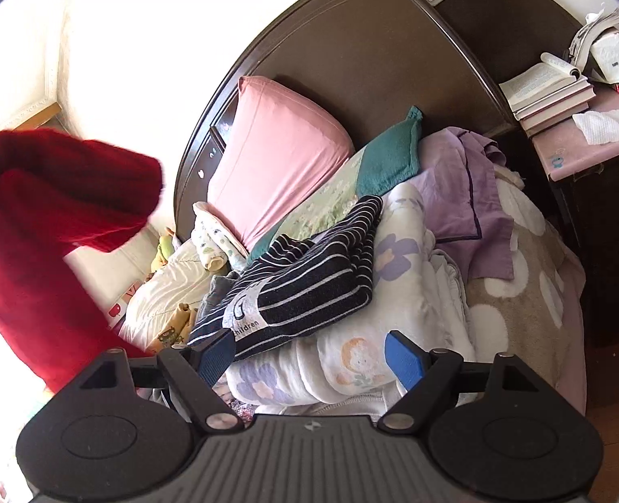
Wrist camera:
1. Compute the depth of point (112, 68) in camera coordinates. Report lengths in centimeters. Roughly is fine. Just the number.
100
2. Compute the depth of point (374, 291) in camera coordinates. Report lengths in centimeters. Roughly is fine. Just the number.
19
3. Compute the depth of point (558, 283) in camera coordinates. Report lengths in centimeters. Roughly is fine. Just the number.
28
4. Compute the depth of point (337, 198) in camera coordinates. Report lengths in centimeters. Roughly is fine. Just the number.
52
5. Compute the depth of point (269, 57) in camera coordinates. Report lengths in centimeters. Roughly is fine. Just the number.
64
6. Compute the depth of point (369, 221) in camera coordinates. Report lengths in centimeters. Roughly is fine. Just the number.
24
